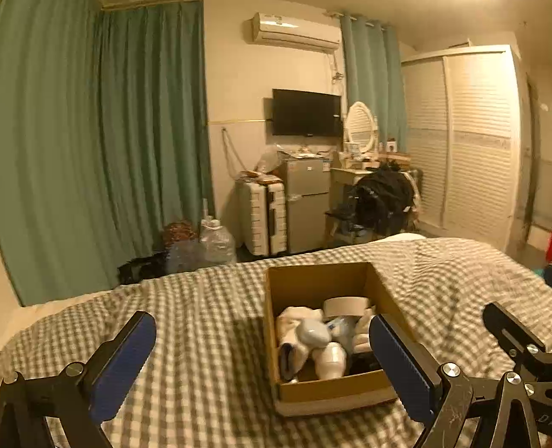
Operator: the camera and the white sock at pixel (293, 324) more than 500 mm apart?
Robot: no
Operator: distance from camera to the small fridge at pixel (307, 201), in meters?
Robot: Maybe 2.013 m.
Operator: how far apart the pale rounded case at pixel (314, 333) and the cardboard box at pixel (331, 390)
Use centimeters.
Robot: Around 11.9 cm, point to point.
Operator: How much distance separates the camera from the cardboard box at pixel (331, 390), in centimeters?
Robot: 21.8 cm or so.
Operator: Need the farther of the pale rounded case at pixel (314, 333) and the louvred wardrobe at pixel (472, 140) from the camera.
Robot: That would be the louvred wardrobe.
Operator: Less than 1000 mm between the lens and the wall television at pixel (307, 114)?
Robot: no
